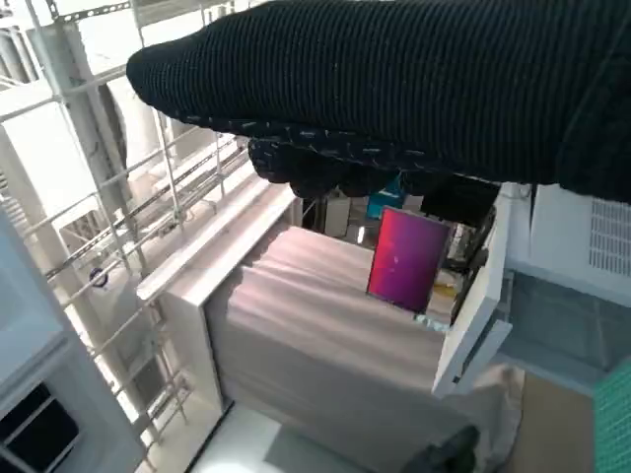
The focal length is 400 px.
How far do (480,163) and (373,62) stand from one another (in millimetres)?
24

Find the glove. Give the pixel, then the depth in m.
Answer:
(415, 89), 0.064 m

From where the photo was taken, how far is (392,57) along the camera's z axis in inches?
2.51

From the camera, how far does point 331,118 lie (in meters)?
0.071

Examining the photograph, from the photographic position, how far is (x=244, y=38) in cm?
7.4

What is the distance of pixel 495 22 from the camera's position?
5.8 cm

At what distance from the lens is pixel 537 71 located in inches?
2.20

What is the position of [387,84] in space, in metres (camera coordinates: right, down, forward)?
(0.012, -0.025, 0.065)

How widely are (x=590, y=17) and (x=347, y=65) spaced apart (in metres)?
0.034

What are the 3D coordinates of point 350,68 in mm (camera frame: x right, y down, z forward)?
(6, -28, 66)

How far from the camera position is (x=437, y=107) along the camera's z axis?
63 mm

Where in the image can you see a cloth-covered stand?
(324, 345)

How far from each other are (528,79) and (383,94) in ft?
0.071

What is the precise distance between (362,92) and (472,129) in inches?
0.75

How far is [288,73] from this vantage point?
0.231 ft

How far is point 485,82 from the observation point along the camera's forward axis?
0.060m
